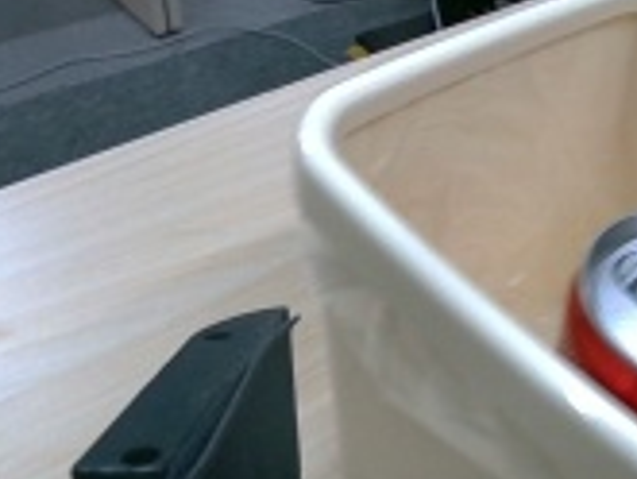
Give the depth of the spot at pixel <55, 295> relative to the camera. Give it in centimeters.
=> The camera is 37.7 centimeters from the spot at pixel <55, 295>.
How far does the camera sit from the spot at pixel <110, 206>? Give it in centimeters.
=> 41.8 centimeters, roughly.
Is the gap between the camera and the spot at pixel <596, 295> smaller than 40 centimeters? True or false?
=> True.
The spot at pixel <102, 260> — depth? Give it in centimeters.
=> Approximately 39.1 centimeters.
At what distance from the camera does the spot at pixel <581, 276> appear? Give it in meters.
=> 0.164 meters from the camera.
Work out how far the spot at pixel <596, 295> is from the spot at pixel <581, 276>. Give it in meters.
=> roughly 0.006 meters
